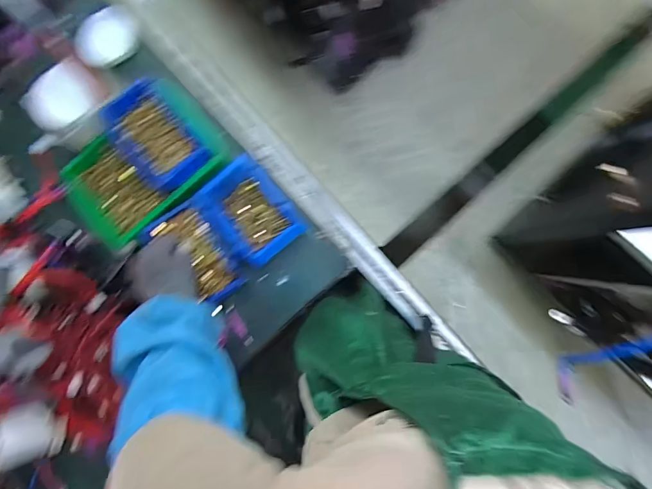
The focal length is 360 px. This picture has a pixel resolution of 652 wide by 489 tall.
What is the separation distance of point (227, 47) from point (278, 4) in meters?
0.13

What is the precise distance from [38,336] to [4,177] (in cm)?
31.3

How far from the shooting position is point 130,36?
69.6 cm

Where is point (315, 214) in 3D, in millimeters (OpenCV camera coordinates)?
(-19, -55, 652)

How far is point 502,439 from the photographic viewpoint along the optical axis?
0.697ft

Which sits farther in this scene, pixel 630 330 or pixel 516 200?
pixel 516 200

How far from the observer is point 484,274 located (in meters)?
0.61

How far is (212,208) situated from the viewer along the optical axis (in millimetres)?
594

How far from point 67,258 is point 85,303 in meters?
0.09

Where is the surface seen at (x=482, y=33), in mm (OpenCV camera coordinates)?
(268, -362, 614)

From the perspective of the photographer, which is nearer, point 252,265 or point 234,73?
point 252,265

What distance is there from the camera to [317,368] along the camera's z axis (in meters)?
0.47

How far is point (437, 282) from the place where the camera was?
60.8cm

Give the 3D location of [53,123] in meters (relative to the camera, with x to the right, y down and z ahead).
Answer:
(-0.465, -0.206, 0.613)

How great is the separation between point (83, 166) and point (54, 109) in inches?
4.03

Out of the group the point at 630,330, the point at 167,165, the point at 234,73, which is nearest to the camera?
the point at 630,330

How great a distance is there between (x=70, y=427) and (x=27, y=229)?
38.3 cm

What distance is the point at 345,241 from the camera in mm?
641

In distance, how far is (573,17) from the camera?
1.942ft

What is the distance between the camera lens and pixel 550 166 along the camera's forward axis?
0.61 metres

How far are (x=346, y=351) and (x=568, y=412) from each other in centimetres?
40.2

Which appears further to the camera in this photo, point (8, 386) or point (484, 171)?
point (484, 171)

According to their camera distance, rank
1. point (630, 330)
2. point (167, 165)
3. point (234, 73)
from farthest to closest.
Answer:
point (234, 73)
point (167, 165)
point (630, 330)
